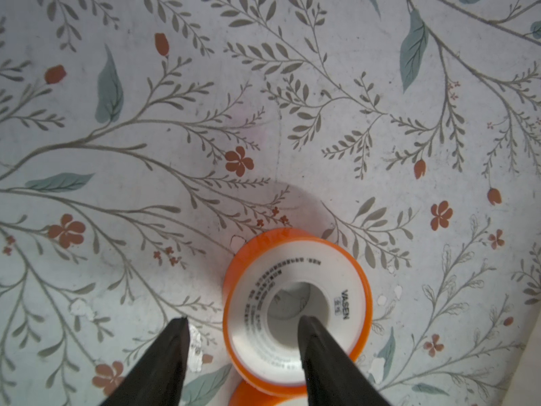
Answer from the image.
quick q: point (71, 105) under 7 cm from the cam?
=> No.
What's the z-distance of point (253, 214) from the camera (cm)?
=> Close to 11.9 cm.
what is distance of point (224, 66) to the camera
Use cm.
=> Around 10.9 cm.
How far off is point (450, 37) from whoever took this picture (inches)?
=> Point (450, 37) sits about 5.2 in away.
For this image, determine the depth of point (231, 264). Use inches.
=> About 4.6 in from the camera.
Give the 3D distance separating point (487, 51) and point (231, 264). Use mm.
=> Around 180 mm.
